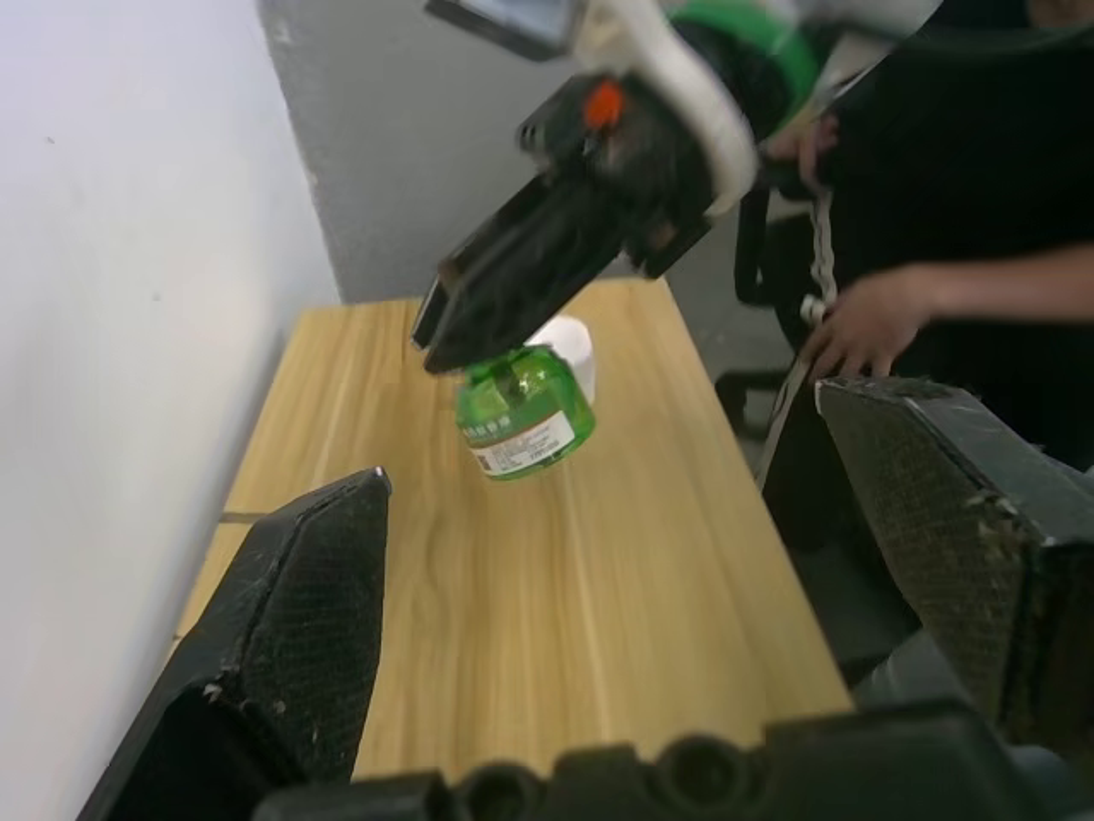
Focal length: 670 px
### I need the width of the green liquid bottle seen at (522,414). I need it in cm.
4.1 cm

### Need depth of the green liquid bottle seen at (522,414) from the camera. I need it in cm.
21.8 cm

